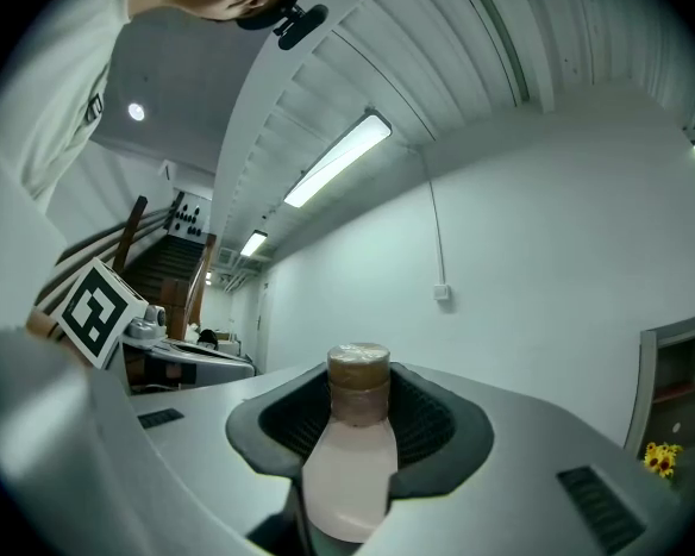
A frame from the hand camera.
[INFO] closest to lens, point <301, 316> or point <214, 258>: Point <301, 316>.
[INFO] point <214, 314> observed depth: 5.37 m.
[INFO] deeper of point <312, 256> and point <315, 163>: Point <312, 256>.
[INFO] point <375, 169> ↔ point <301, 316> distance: 1.98 m.
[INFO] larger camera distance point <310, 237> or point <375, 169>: Point <310, 237>.
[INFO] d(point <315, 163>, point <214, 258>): 4.56 m.
